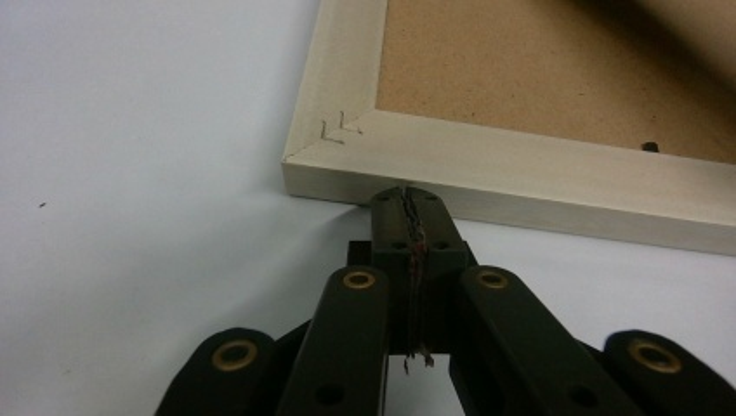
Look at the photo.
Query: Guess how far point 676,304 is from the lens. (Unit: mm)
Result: Roughly 115 mm.
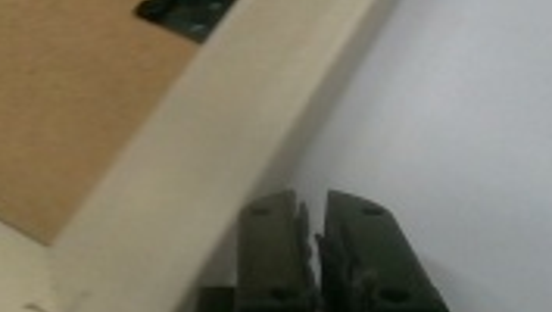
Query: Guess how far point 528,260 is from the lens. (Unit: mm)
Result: Roughly 125 mm.
